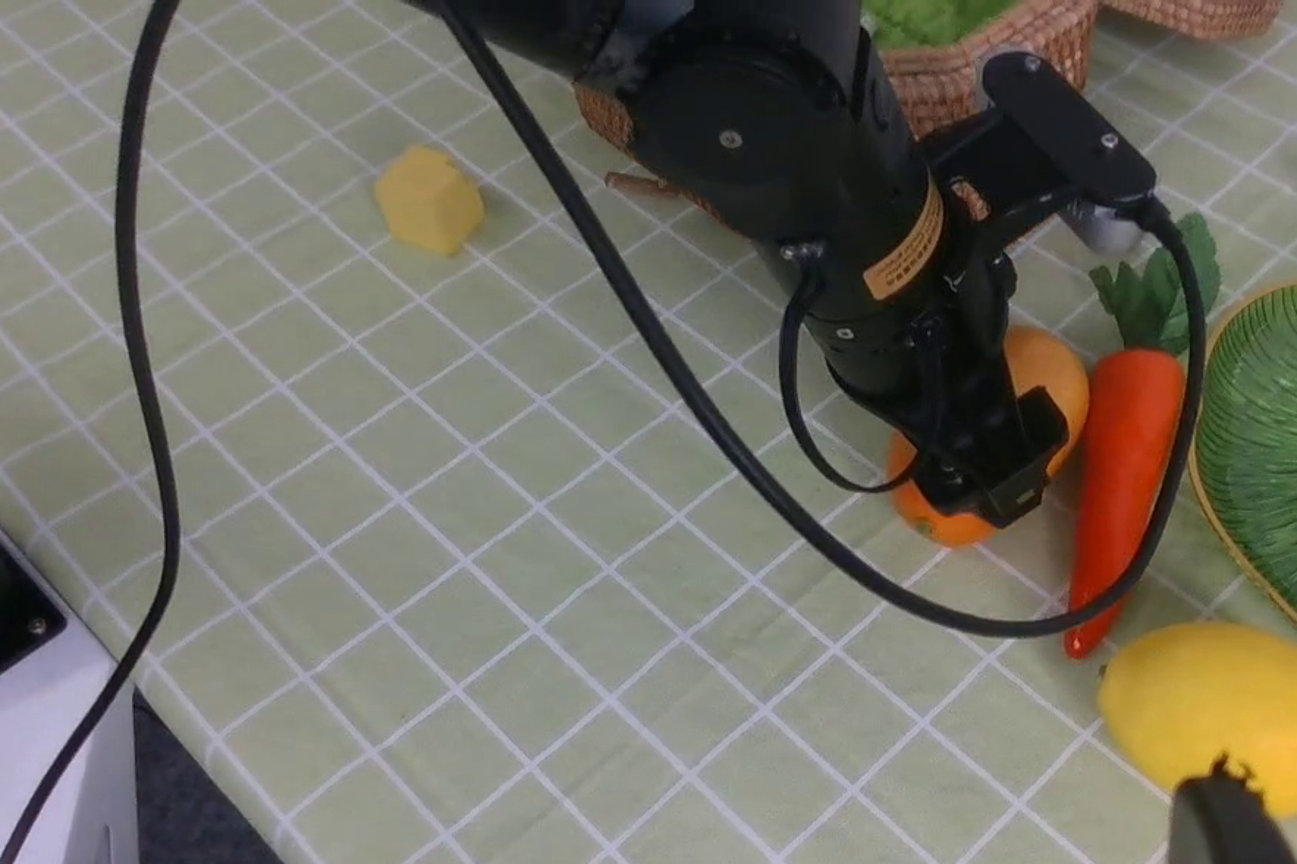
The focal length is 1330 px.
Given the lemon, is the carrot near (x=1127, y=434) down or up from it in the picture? Up
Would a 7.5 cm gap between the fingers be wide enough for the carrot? Yes
